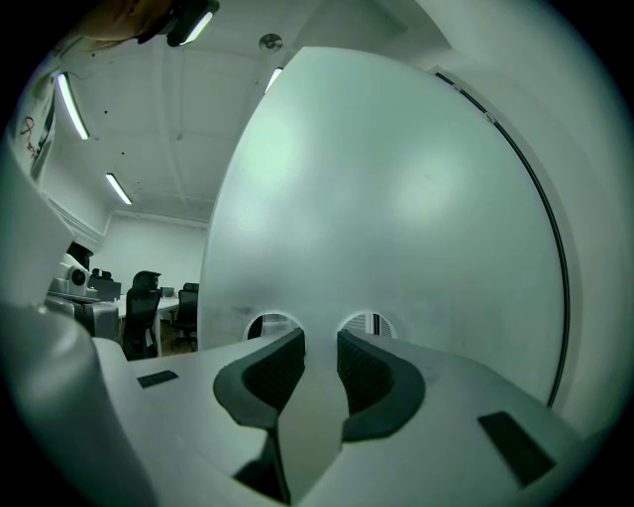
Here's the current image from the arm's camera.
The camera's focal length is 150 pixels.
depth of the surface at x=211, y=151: 7.2 ft
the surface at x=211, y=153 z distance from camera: 7.4 ft
